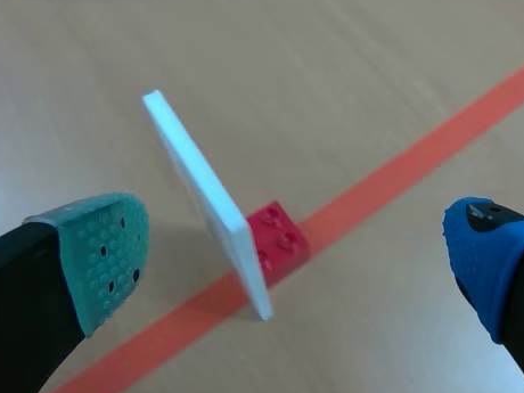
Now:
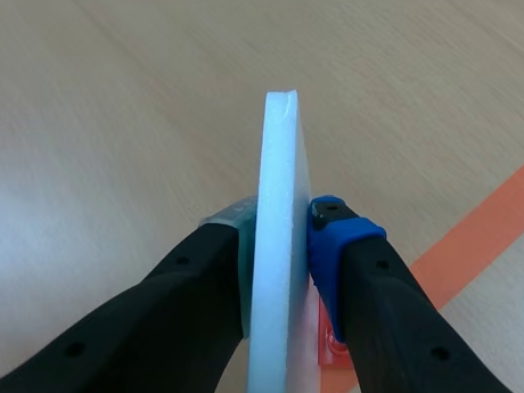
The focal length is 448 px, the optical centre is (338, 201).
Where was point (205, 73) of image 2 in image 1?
[155, 75]
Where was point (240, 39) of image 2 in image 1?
[186, 51]
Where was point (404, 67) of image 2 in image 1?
[309, 87]
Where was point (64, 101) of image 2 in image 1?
[34, 85]
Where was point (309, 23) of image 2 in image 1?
[242, 45]
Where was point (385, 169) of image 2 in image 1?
[283, 160]
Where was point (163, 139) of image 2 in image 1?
[115, 123]
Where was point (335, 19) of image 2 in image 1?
[262, 45]
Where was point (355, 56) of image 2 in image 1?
[274, 74]
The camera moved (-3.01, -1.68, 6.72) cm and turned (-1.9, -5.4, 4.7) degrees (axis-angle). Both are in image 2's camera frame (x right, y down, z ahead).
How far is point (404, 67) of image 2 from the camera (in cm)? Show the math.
Same point in image 1: (309, 87)
Lens distortion: small
Corrected for the turn = (309, 87) rotated by (1.9, 5.4, -4.7) degrees = (341, 72)
Shift in x = 341 − 404 = -63 px
Pixels from centre = 341 − 338 = 3 px
Depth = (focal length × move right − pixels from centre × move ahead) / shift = (448 × (-3.01) − 3 × 6.72) / (-63) = (-1348.48 − 20.16) / (-63) = -1368.64 / (-63) = 21.7 cm
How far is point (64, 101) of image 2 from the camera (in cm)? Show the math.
Same point in image 1: (34, 85)
Lens distortion: too large to triangulate
Estimated depth ≈ 23.7 cm
